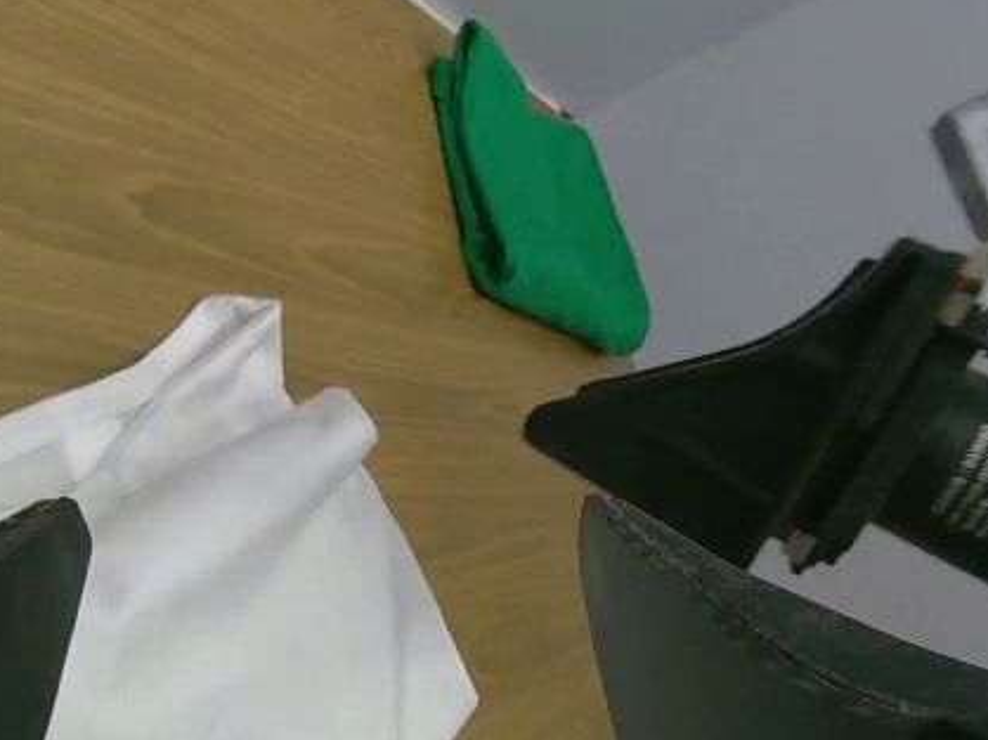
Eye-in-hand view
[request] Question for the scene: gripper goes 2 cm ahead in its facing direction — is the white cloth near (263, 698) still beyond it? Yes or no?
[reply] Yes
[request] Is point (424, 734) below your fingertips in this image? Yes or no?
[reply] Yes
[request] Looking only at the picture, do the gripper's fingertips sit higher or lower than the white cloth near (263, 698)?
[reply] Higher
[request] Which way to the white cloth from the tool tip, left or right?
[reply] left
